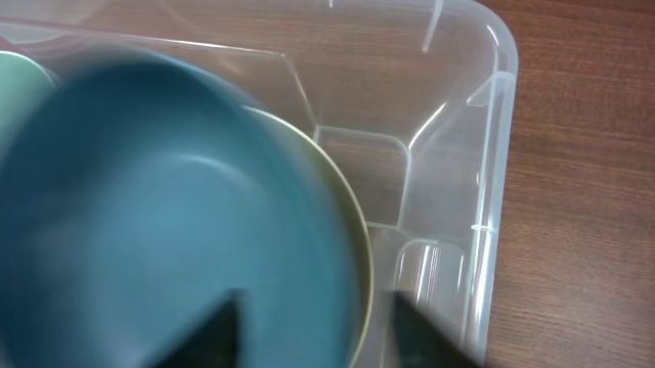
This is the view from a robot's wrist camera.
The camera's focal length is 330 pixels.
In its own frame, the gripper should go toward the container at (385, 73) by 5 cm to the right and 4 cm up.
Along where the gripper points, the separation between its tips and the container at (385, 73) is 21 cm.
